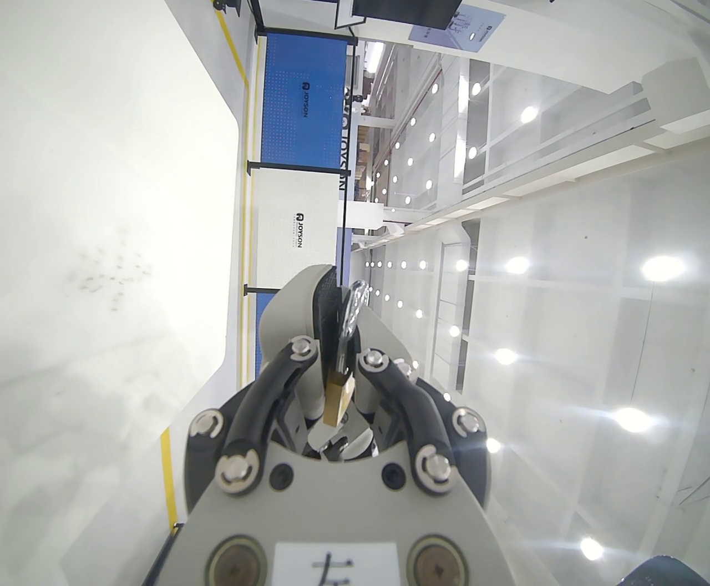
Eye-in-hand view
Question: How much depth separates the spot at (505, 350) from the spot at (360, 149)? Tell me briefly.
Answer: Approximately 3.7 m.

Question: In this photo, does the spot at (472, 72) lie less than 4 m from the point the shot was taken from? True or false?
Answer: false

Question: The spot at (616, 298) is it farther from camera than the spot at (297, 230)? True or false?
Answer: true

